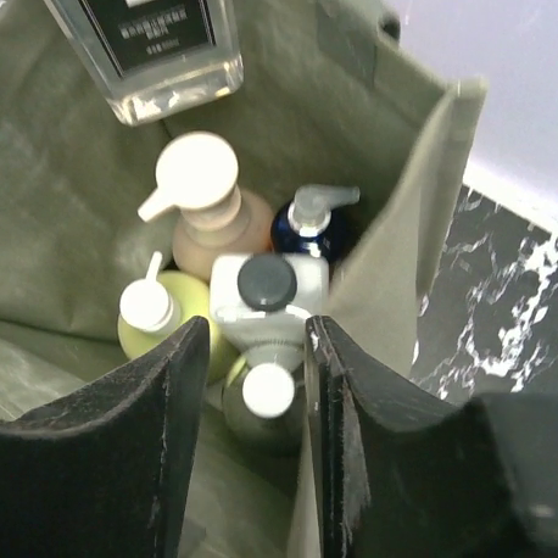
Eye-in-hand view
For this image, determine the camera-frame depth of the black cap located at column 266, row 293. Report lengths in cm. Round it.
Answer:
About 28cm from the camera.
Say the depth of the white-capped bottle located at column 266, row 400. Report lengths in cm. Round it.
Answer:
That's 27cm.
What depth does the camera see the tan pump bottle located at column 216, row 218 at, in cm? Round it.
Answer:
30cm or so.
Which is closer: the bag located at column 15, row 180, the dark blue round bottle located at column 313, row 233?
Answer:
Looks like the bag.
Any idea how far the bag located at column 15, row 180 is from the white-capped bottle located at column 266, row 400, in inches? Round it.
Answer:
roughly 7in
